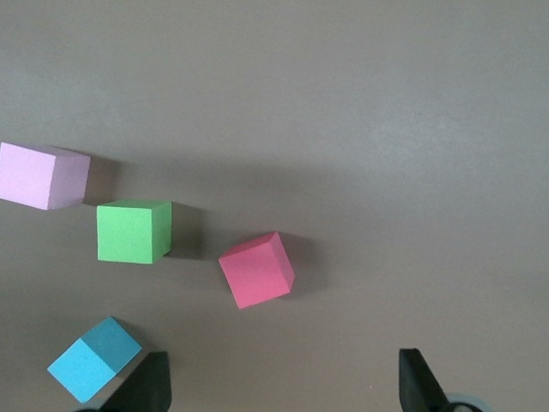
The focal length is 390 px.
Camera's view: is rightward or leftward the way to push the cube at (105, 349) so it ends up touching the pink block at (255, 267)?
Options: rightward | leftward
rightward
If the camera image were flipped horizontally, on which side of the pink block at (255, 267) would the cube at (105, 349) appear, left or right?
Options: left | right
right
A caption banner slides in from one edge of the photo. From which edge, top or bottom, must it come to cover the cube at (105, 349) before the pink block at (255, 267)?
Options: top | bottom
bottom
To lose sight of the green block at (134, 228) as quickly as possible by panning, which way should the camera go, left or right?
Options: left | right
right
